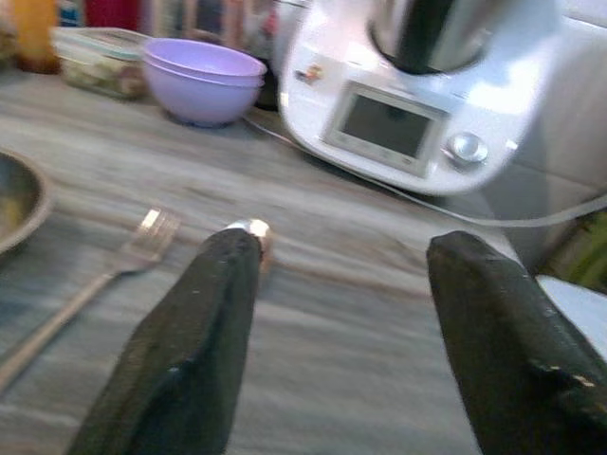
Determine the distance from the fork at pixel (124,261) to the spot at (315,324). 122 millimeters
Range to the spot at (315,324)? 231 millimeters
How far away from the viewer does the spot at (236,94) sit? 452 millimeters
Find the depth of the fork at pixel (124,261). 234 millimeters
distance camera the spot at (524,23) 463 millimeters
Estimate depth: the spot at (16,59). 479 millimeters
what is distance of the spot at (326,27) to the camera 487 millimeters
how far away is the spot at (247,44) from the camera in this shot 618 millimeters
